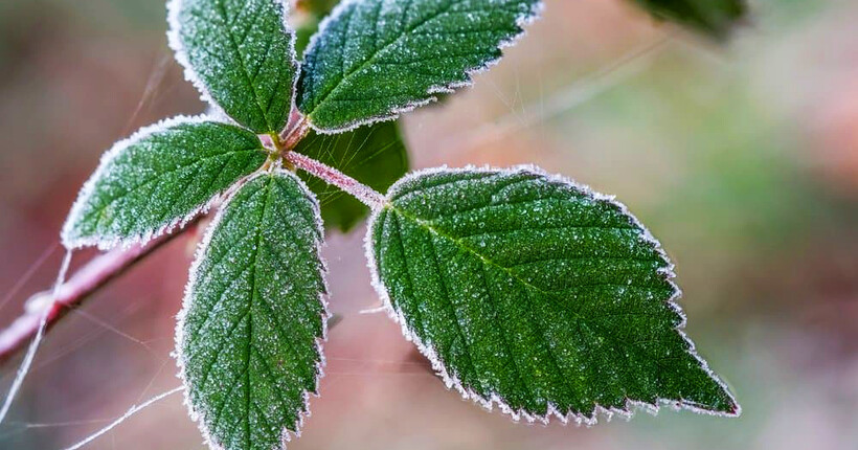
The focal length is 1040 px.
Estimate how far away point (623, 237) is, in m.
0.135
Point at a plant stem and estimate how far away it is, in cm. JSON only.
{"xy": [337, 179], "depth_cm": 14.1}
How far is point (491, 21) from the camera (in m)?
0.140
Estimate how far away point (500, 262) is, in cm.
13.5
